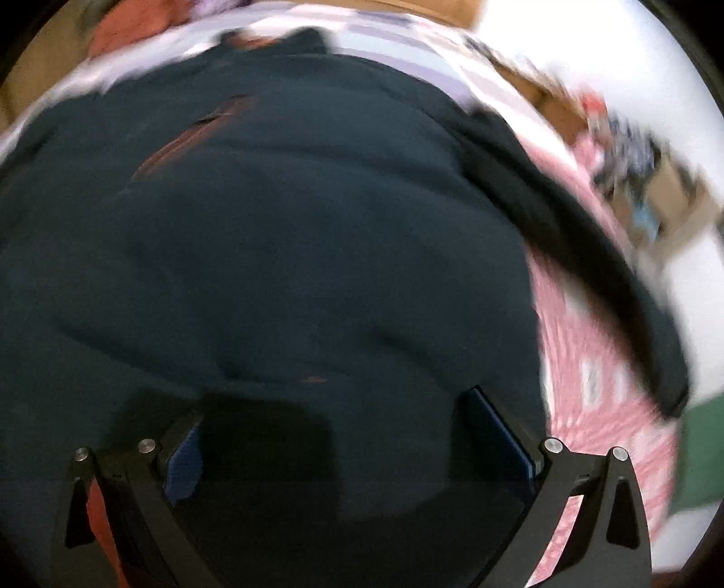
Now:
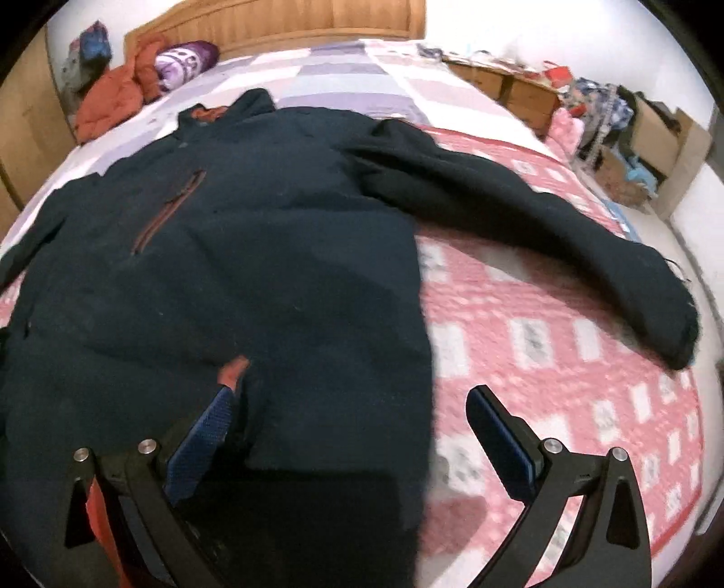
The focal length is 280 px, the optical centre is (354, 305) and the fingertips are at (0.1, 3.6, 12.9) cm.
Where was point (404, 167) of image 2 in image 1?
[513, 167]
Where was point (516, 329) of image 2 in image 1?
[584, 371]
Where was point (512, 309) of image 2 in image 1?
[583, 349]
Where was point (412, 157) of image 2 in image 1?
[522, 159]
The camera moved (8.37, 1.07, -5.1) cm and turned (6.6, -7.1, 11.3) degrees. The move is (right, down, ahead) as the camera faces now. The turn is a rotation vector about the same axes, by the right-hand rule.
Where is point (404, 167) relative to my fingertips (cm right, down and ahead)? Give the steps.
In image 1: (513, 167)
Lens distortion: too large to triangulate
Estimated depth ≈ 22.6 cm
Right of the camera ≈ 4.5 cm
Down from the camera ≈ -12.4 cm
From the fingertips = (right, down, depth) − fingertips = (4.5, -12.4, 22.6) − (0.1, 3.6, 12.9) = (4.4, -16.0, 9.7) cm
Would the fingertips close on that exact spot? no
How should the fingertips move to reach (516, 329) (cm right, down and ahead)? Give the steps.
In image 1: (584, 371)
Lens distortion: too large to triangulate
Estimated depth ≈ 18.0 cm
Right of the camera ≈ 11.9 cm
Down from the camera ≈ 1.8 cm
From the fingertips = (right, down, depth) − fingertips = (11.9, 1.8, 18.0) − (0.1, 3.6, 12.9) = (11.8, -1.8, 5.1) cm
Would the fingertips close on that exact spot? no
